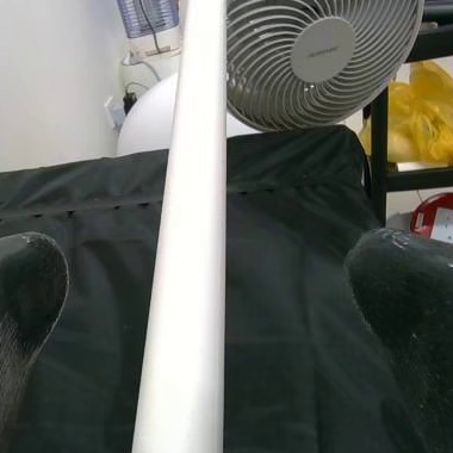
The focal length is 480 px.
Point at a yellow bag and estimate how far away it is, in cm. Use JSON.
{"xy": [438, 126], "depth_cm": 95.8}
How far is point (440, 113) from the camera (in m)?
0.96
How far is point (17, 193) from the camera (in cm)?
56.0
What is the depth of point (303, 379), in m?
0.27
